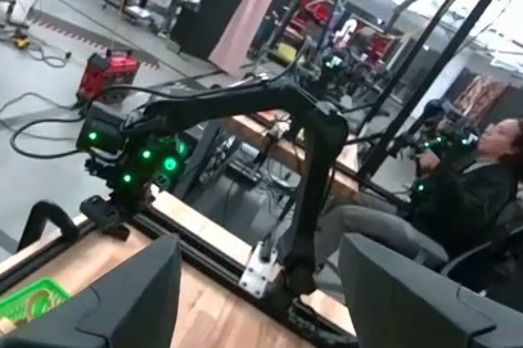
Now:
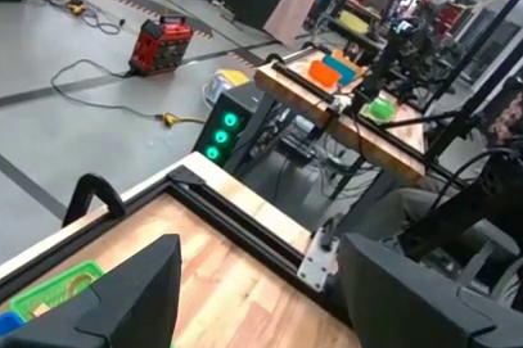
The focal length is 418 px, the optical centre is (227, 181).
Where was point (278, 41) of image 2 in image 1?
[223, 71]
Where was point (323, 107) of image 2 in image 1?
[263, 132]
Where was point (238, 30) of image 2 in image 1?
[184, 61]
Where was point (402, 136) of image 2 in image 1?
[338, 157]
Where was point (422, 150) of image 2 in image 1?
[355, 169]
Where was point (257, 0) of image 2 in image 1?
[202, 32]
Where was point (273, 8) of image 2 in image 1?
[217, 39]
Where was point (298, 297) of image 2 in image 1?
[241, 304]
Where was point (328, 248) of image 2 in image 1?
[267, 259]
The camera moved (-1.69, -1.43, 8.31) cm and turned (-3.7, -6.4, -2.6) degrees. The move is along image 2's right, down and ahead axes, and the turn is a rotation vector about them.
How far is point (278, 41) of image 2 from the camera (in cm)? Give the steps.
Same point in image 1: (223, 71)
Lens distortion: small
Corrected for the turn = (223, 71) rotated by (3.7, 6.4, 2.6) degrees = (276, 42)
Parallax in x = 276 - 278 = -2 px, too small to triangulate
Estimated depth: about 557.1 cm
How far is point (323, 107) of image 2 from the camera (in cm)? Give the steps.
Same point in image 1: (263, 132)
Lens distortion: small
Corrected for the turn = (263, 132) rotated by (3.7, 6.4, 2.6) degrees = (314, 106)
Parallax in x = 314 - 323 = -9 px, too small to triangulate
Estimated depth: about 171.5 cm
